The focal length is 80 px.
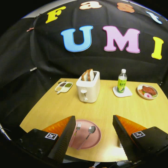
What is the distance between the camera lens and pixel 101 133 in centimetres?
28.9

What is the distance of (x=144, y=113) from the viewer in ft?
1.048

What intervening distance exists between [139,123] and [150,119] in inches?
3.46

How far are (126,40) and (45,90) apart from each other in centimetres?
127.9

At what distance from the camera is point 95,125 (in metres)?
0.325

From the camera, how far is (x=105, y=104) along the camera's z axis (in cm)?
47.4

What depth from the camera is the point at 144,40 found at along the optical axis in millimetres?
433

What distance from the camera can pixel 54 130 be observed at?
0.086 m

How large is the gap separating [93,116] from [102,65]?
0.557m

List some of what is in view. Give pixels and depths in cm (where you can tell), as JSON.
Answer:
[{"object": "toaster", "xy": [88, 89], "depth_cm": 44.5}, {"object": "wire cutlery holder", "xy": [120, 144]}, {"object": "pink plate", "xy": [92, 142], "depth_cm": 24.8}, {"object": "bottle", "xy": [122, 81], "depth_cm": 47.8}, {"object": "wooden bench", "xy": [106, 109], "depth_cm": 43.1}, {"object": "fork", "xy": [77, 129], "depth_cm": 33.3}]

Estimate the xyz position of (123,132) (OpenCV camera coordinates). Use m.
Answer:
(0.051, 0.077, 0.074)

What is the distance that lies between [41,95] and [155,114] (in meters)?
1.355

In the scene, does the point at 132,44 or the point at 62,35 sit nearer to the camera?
the point at 132,44

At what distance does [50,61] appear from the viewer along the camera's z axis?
2.813ft

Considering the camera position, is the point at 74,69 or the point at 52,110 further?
the point at 74,69

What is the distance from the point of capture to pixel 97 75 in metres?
0.532

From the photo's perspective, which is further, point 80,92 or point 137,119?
point 80,92

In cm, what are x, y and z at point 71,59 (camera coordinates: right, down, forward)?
(-13.8, -29.7, 78.4)
